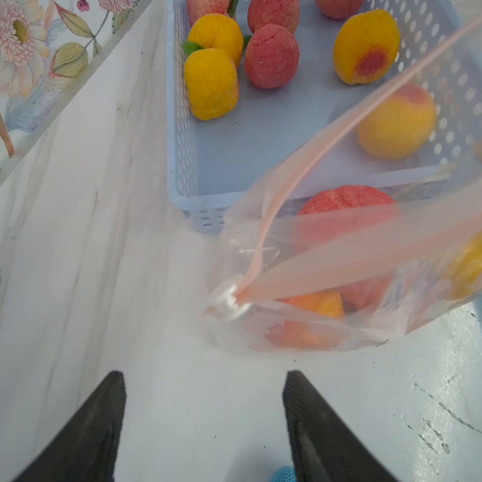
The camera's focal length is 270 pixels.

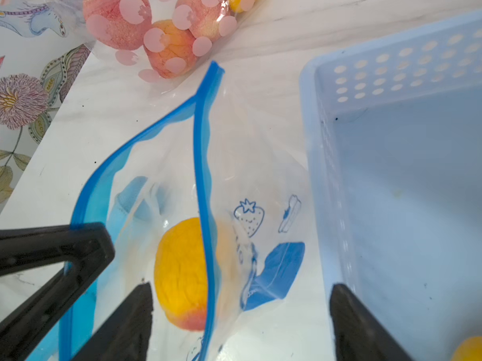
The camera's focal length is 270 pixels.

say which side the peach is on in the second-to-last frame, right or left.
right
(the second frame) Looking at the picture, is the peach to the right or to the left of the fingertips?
left
